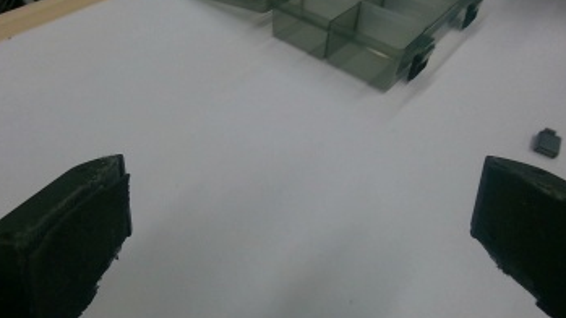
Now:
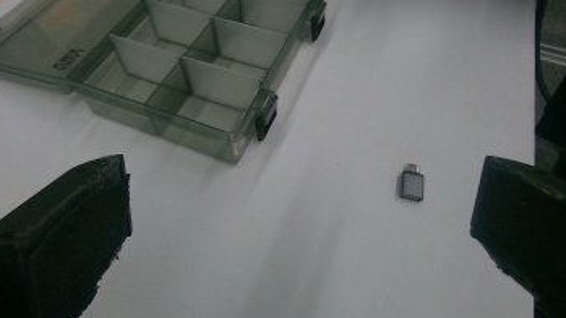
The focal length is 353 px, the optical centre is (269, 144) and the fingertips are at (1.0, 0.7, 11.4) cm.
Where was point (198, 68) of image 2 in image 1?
[371, 12]
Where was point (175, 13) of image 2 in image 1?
out of view
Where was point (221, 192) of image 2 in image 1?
[366, 110]
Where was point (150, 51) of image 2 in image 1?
out of view
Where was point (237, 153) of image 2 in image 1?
[392, 81]
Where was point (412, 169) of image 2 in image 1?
[551, 132]
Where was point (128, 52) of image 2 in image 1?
out of view
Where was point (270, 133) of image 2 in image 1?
[417, 78]
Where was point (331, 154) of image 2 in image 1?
[471, 106]
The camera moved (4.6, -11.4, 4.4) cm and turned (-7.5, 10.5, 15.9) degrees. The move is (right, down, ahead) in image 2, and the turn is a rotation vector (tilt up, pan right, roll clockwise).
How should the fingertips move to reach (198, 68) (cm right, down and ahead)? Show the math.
Same point in image 1: (371, 12)
Lens distortion: small
Corrected for the turn = (371, 12) rotated by (7.5, -10.5, -15.9) degrees = (261, -54)
Parallax in y = -54 - 68 = -122 px
Pixels from centre = -54 - 144 = -198 px
Depth = (focal length × move down - pixels from centre × move ahead) / parallax = (353 × (-11.4) - (-198) × 4.4) / (-122) = (-4024.2 - (-871.2)) / (-122) = -3153 / (-122) = 25.8 cm
Right of the camera = (x - centre x) × depth / focal length = (198 - 269) × 25.8 / 353 = -5.2 cm
Down from the camera = (y - centre y) × depth / focal length = (68 - 144) × 25.8 / 353 = -5.6 cm
Offset = (right, down, depth) - fingertips = (-5.2, -5.6, 25.8) - (1.0, 0.7, 11.4) = (-6.2, -6.3, 14.4) cm
Is that point where the fingertips would close? no
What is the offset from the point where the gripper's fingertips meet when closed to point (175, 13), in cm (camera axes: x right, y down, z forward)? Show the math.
Same point in image 1: out of view, so can't triangulate
Depth by eye ≈ 28.8 cm
Right of the camera = (x - centre x) × depth / focal length = (175 - 269) × 28.8 / 353 = -7.7 cm
Down from the camera = (y - centre y) × depth / focal length = (13 - 144) × 28.8 / 353 = -10.7 cm
Offset = (right, down, depth) - fingertips = (-7.7, -10.7, 28.8) - (1.0, 0.7, 11.4) = (-8.7, -11.4, 17.4) cm
Is that point where the fingertips would close? no
